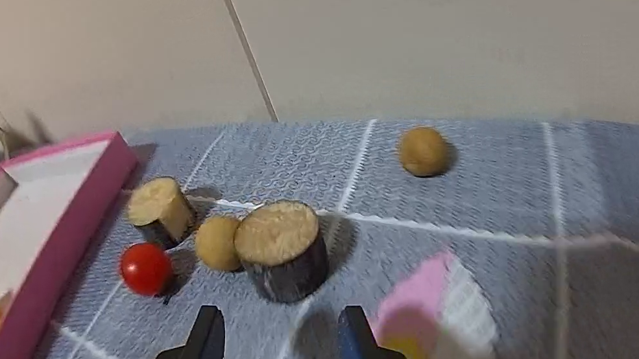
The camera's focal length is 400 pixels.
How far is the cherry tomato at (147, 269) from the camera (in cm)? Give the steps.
True size: about 2.6 cm
Opposite edges: (147, 242), (147, 297)
Apparent size = 297 - 242 = 55 px
Depth = focal length * true size / apparent size = 400 * 2.6 / 55 = 18.9 cm
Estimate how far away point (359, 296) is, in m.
0.159
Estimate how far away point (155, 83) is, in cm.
29.5
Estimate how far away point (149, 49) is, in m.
0.271
